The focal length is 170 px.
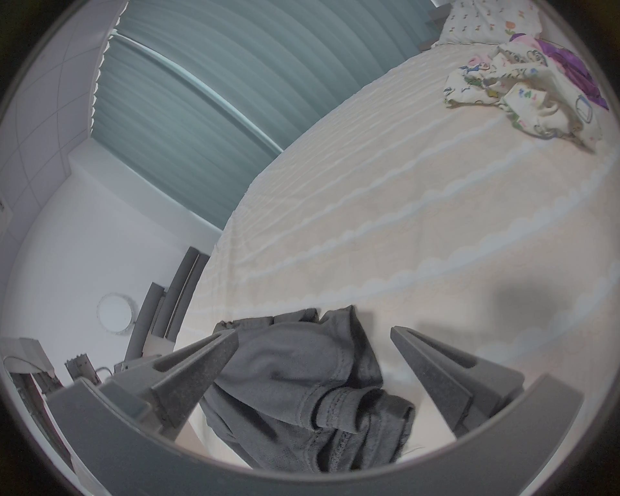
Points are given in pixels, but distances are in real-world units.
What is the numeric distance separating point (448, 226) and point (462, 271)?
0.05 metres

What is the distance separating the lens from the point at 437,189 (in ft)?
0.49

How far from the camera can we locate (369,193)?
0.741 ft

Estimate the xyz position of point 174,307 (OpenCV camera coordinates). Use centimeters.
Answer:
(-155.4, 67.5, 153.2)

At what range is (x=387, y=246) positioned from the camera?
16.5 centimetres

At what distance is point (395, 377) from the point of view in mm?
98

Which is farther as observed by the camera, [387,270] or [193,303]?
[193,303]

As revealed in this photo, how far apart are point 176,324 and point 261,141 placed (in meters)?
2.10

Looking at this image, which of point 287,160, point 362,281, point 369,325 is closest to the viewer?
point 369,325

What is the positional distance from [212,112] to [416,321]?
1.82 meters

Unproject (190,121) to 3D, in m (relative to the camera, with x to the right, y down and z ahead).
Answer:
(-1.114, -1.177, 1.115)

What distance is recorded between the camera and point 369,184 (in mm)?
237

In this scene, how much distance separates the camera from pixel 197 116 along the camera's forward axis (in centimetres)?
108.6

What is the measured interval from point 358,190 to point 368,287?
160mm

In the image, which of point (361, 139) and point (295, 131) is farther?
point (295, 131)

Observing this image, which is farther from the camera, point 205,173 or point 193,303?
point 205,173

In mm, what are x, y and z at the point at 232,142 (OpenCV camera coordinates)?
(-715, -980, 1318)

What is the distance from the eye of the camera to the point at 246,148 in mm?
1362

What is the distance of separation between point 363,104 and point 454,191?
1.996 ft

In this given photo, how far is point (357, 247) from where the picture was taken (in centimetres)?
19.3

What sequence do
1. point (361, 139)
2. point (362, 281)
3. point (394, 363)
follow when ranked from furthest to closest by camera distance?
point (361, 139), point (362, 281), point (394, 363)

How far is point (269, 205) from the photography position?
1.758ft

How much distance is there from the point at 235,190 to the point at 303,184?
163.5cm
